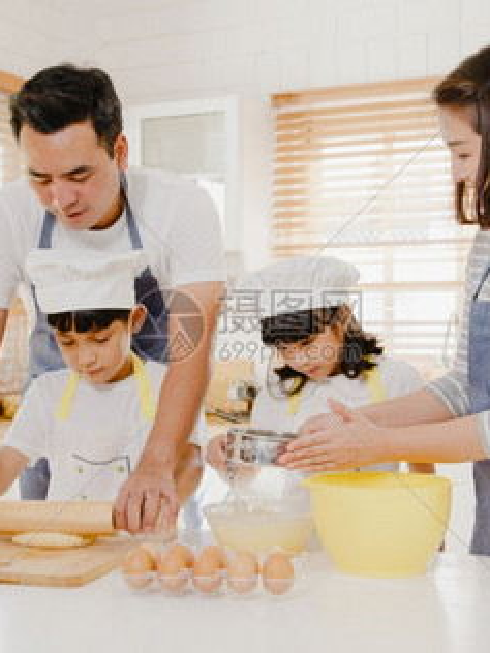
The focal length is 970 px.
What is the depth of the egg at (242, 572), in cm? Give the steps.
Opposite edges: (242, 552), (242, 594)
Actual size: about 4.9 cm
Size in pixels = 594 - 552 = 42 px
Depth = focal length * actual size / size in pixels = 970 * 4.9 / 42 = 113.2 cm
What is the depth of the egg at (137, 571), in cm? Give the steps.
Opposite edges: (139, 546), (139, 590)
Actual size: about 5.2 cm
Size in pixels = 590 - 546 = 44 px
Depth = focal length * actual size / size in pixels = 970 * 5.2 / 44 = 114.6 cm
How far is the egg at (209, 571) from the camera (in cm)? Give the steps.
Opposite edges: (209, 545), (209, 592)
Actual size: about 5.6 cm
Size in pixels = 592 - 545 = 47 px
Depth = focal length * actual size / size in pixels = 970 * 5.6 / 47 = 115.6 cm
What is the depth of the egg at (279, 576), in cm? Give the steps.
Opposite edges: (277, 552), (277, 595)
Actual size: about 5.0 cm
Size in pixels = 595 - 552 = 43 px
Depth = focal length * actual size / size in pixels = 970 * 5.0 / 43 = 112.8 cm
